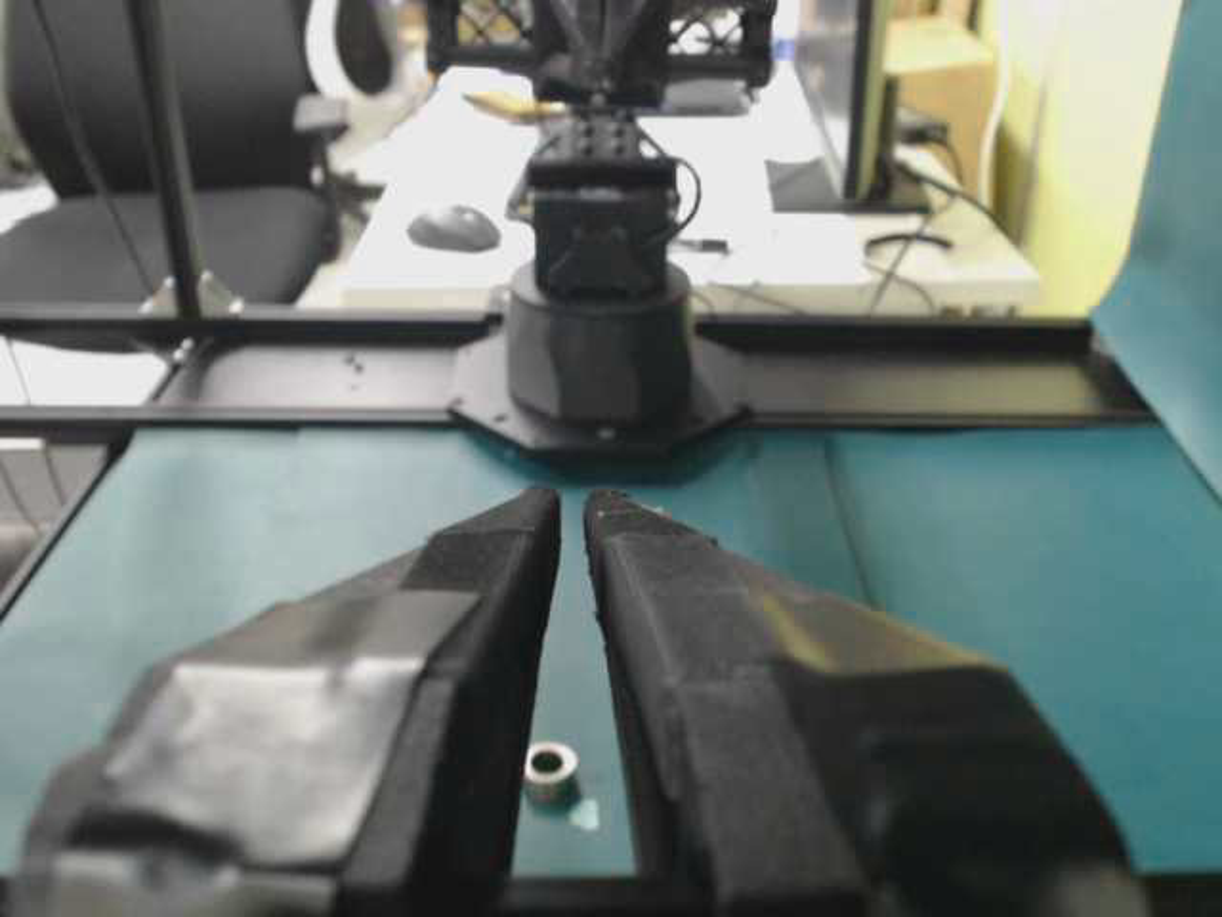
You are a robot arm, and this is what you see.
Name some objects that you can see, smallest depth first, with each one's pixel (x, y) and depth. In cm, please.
small metal ring: [550, 767]; 52.9 cm
black computer mouse: [457, 228]; 125.5 cm
black office chair: [264, 228]; 201.9 cm

